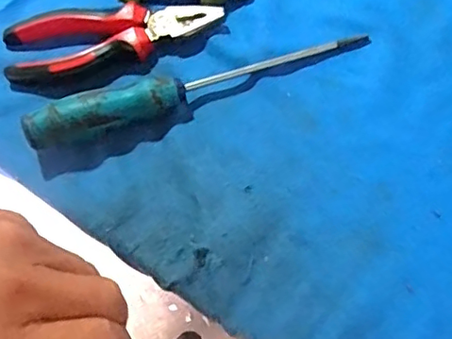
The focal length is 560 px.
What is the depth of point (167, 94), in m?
0.382
